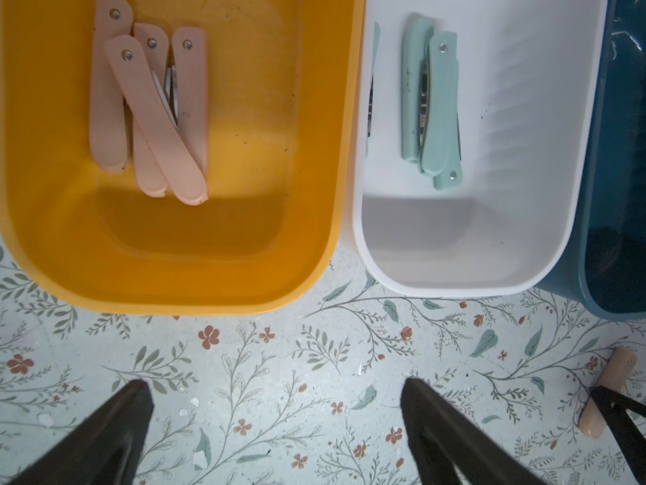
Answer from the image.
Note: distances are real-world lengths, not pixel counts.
distance from the spot at (501, 32) to the spot at (207, 59) is roughly 227 mm
Weighing the spot at (55, 239) against the spot at (520, 260) for camera distance, the nearer is the spot at (55, 239).
Of the spot at (283, 89) and the spot at (578, 342), the one sitting further away is the spot at (578, 342).
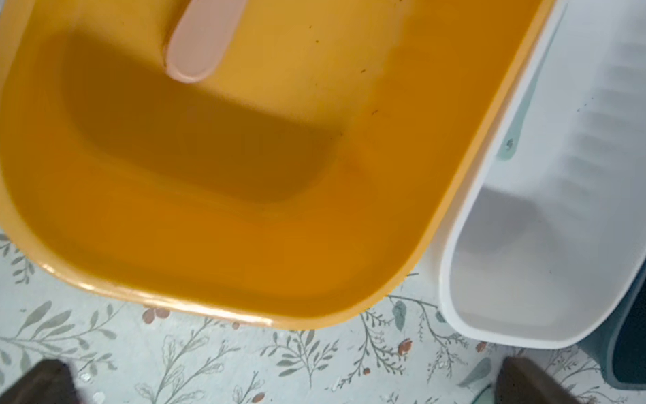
distance from the spot at (143, 320) to the spot at (239, 391) is roughly 75 mm
Weighing the spot at (630, 263) against the spot at (143, 320) for camera distance, the nearer is the spot at (143, 320).
Of the spot at (282, 232) and the spot at (239, 391), the one sitting further away is the spot at (239, 391).
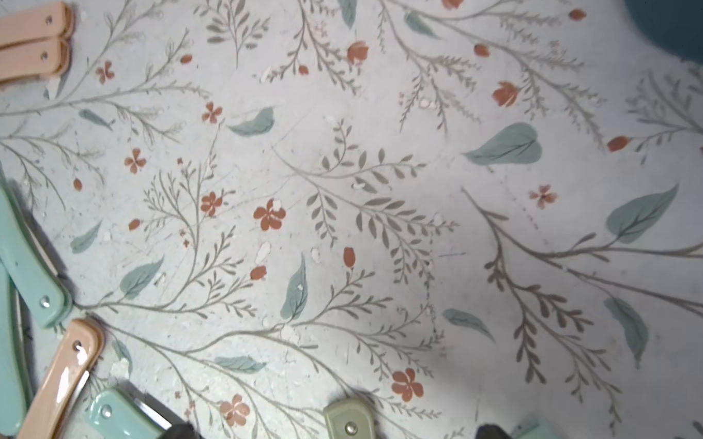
distance from the spot at (445, 235) to the spot at (74, 123) is roughly 240 mm
Weighing the spot at (445, 235) against the spot at (74, 123) for camera distance, the nearer is the spot at (445, 235).
Of the spot at (523, 87) and the spot at (31, 206), the one sitting further away is the spot at (31, 206).
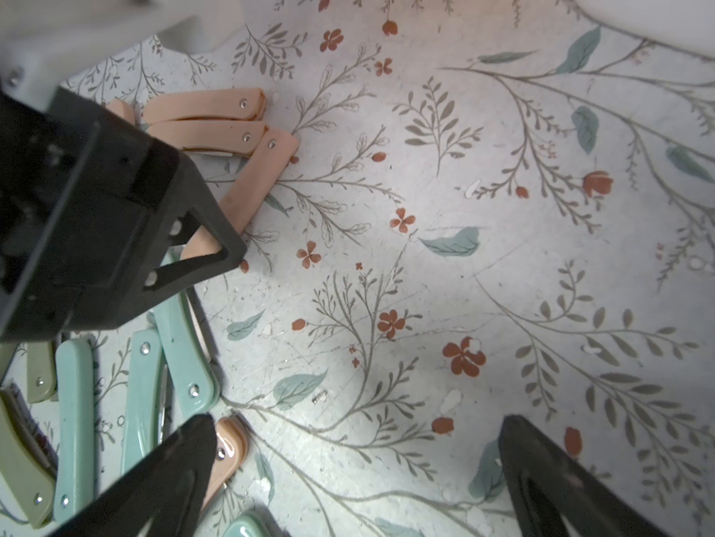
distance from the spot at (23, 415) to the spot at (415, 361) is roughly 273 mm
Weighing the spot at (2, 117) against the spot at (415, 361) for camera distance, the nearer is the spot at (2, 117).
Of the spot at (23, 415) and the spot at (390, 485), the one sitting further away is the spot at (23, 415).
